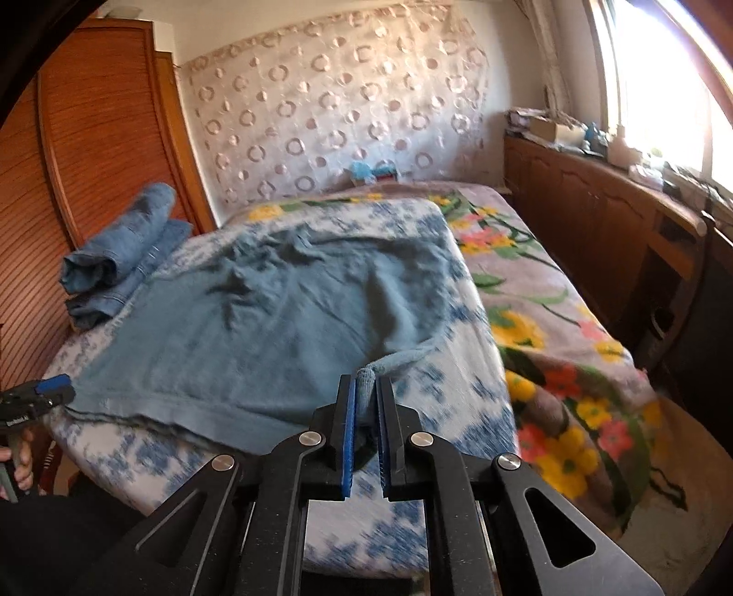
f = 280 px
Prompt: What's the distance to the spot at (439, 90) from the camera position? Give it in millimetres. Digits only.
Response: 1509

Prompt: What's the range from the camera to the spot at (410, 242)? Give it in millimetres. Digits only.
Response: 313

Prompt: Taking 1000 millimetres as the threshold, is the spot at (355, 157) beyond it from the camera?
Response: Yes.

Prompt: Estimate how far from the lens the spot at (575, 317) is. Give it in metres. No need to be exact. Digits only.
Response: 0.53

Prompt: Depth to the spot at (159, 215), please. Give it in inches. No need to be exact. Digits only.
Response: 16

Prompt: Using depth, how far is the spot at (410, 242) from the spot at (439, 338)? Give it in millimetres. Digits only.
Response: 147

